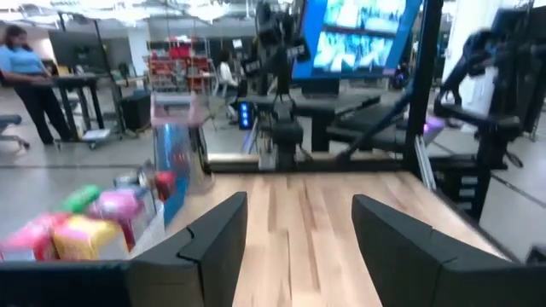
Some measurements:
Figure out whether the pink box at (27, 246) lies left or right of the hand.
Hmm, left.
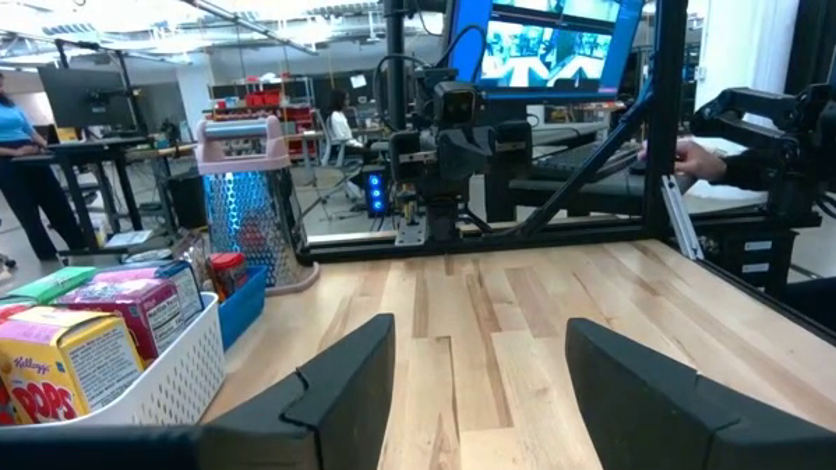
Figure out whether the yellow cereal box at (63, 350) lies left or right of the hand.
Hmm, left.
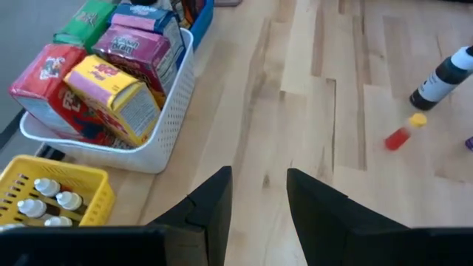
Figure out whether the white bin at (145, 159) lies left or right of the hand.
Hmm, left.
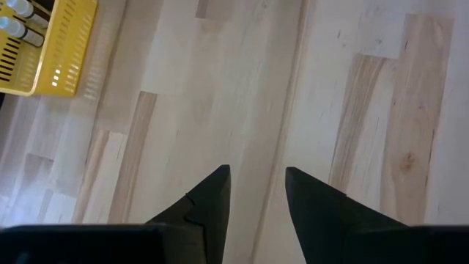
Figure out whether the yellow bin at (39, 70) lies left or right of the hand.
Hmm, left.
